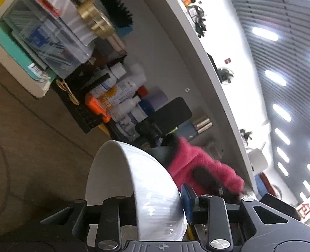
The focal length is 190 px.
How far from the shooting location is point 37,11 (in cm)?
19.1

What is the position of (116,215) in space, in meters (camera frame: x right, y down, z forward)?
(-0.018, 0.040, 0.077)

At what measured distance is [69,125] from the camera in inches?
10.73

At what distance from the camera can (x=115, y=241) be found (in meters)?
0.059

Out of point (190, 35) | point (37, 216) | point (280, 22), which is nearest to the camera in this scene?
point (37, 216)

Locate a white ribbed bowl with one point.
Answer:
(150, 187)

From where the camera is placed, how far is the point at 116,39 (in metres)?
0.351

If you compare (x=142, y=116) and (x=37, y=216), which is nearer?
(x=37, y=216)

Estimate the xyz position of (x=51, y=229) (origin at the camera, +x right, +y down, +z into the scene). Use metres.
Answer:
(-0.043, 0.041, 0.061)

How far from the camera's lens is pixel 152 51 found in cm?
45.1

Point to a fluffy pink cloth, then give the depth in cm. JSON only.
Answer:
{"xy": [193, 165], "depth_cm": 21.5}

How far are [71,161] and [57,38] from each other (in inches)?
6.85

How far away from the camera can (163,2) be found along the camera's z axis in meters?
0.260

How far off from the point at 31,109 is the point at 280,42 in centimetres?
318.2

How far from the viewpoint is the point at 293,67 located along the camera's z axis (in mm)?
2300

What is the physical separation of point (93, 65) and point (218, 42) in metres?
3.095

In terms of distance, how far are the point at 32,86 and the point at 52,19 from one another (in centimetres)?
9.8

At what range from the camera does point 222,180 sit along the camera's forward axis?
22.4 centimetres

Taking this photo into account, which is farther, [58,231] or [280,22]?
[280,22]
